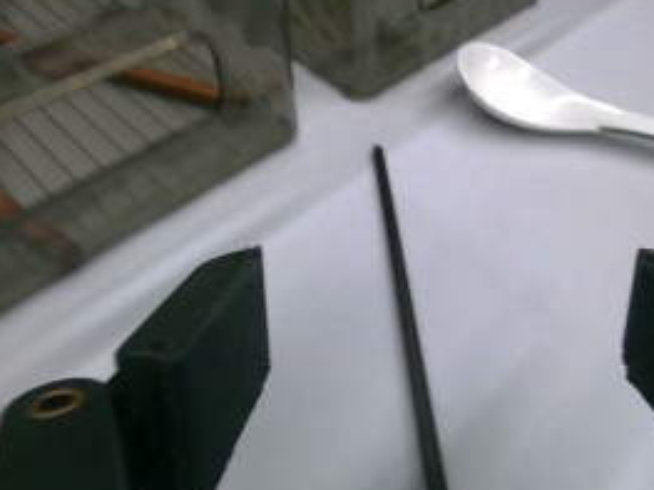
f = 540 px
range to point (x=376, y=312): 7.0 inches
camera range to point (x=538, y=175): 8.4 inches
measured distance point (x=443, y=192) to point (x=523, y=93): 2.4 inches
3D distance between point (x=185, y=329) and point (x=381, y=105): 7.5 inches
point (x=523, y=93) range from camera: 8.9 inches
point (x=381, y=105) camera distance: 9.6 inches
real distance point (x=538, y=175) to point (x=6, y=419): 7.8 inches
